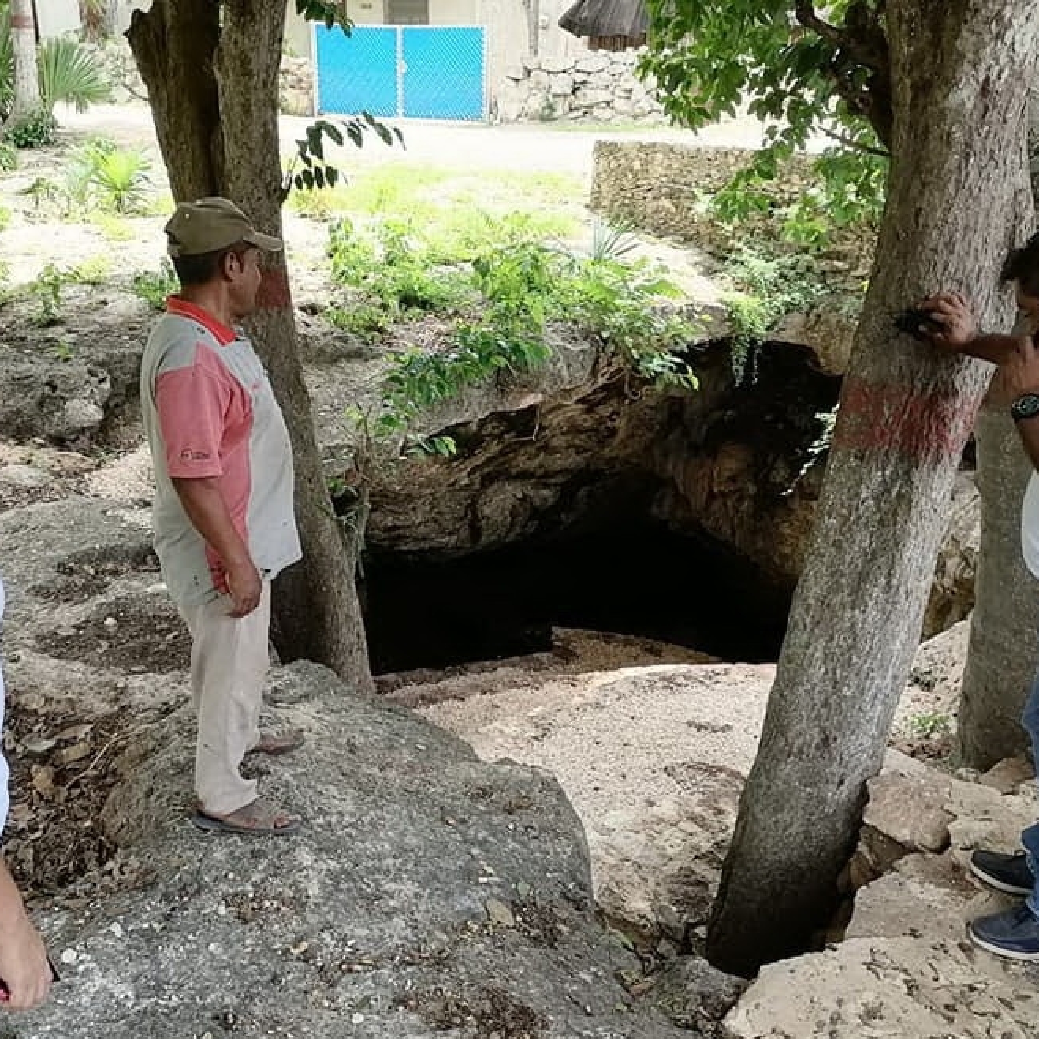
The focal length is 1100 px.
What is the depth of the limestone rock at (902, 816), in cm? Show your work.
Edge pixels: (861, 817), (954, 817)
True span: about 28.6 cm
Apparent span = 954 - 861 = 93 px
Distance from the camera = focal length * true span / apparent span = 1100 * 28.6 / 93 = 338.3 cm
